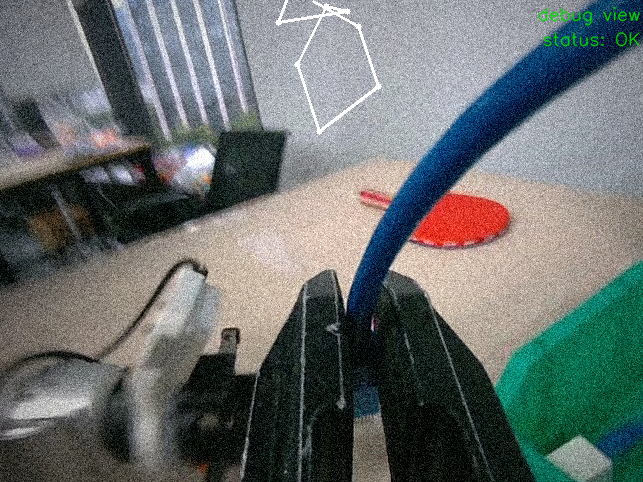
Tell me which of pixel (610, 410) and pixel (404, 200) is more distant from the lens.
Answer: pixel (610, 410)
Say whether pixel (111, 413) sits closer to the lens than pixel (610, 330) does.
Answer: yes
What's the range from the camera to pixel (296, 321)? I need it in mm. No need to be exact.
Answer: 72 mm
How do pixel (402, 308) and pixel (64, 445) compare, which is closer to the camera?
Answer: pixel (402, 308)
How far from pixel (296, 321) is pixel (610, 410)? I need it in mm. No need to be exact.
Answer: 271 mm
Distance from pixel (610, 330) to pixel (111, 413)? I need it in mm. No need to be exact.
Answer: 291 mm
